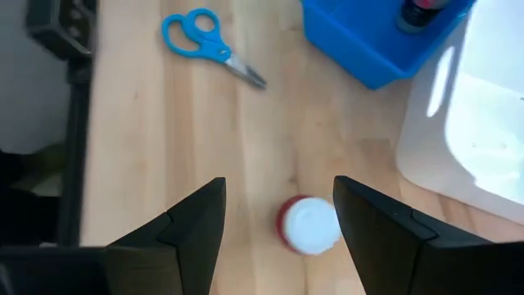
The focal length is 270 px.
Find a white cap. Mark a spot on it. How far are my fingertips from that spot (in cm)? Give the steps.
Where the fingertips would meet: at (286, 191), depth ≈ 10.9 cm
White cap: at (312, 228), depth ≈ 13.0 cm
Ahead = object depth − fingertip depth = 13.0 − 10.9 = 2.1 cm
Right of the fingertips ≈ 1.5 cm
Down from the fingertips ≈ 2.2 cm
Distance = √(ahead² + right² + down²) = √(2.1² + 1.5² + 2.2²) = 3.4 cm
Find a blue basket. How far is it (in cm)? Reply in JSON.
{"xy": [346, 31], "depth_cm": 20.8}
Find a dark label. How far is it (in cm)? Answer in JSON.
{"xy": [417, 15], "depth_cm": 24.9}
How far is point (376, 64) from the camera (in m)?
0.21
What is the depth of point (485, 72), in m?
0.25
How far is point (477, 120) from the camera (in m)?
0.24
